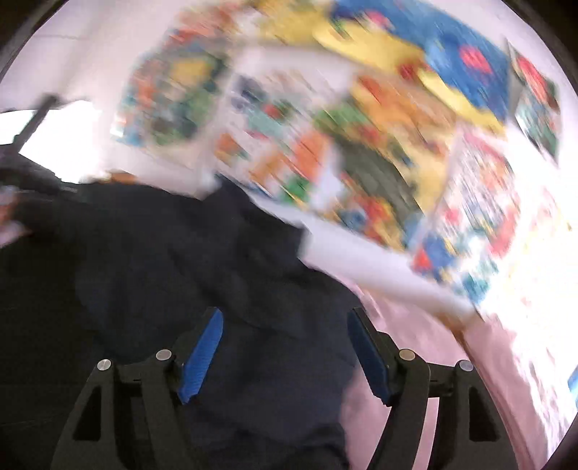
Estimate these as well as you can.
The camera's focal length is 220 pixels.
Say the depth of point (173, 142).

Looks like 20.2 inches.

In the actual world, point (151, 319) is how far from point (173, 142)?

About 20.8 inches.

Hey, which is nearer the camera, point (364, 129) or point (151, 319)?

The closer one is point (151, 319).

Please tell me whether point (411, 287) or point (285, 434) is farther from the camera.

Point (411, 287) sits farther back.

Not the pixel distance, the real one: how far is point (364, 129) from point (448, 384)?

Looks like 18.3 inches.

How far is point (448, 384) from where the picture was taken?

About 2.1 inches from the camera.

